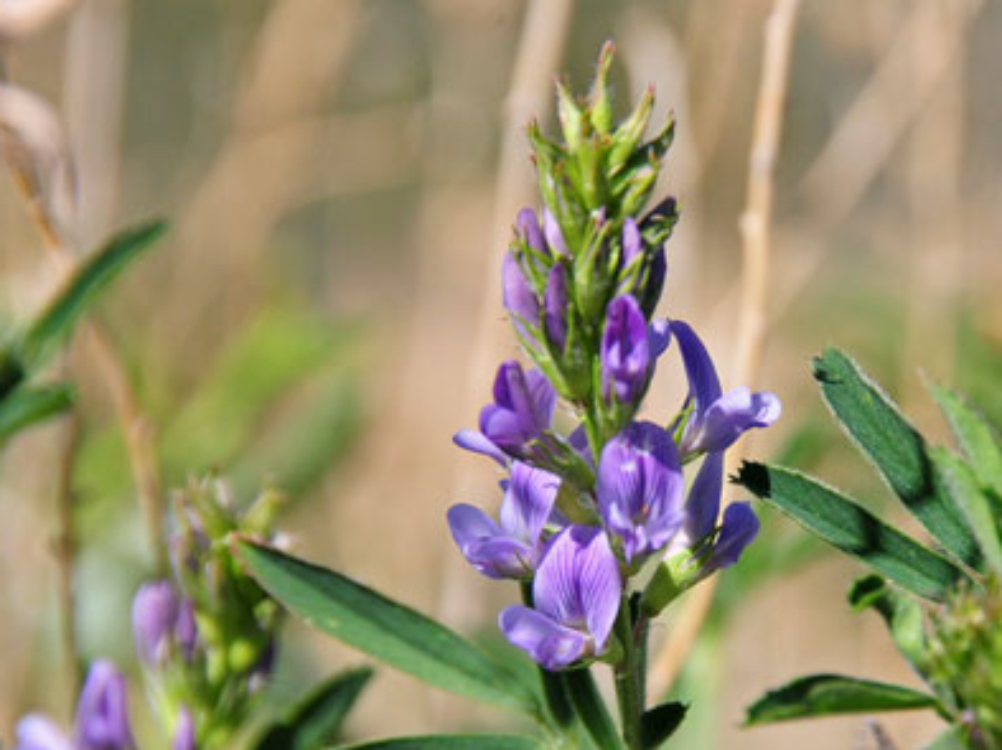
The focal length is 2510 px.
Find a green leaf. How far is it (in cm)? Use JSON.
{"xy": [382, 629], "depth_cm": 16.6}
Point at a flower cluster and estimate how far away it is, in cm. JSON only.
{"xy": [596, 402], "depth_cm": 15.3}
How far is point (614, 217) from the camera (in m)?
0.151
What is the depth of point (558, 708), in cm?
16.6
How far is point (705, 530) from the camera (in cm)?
15.9
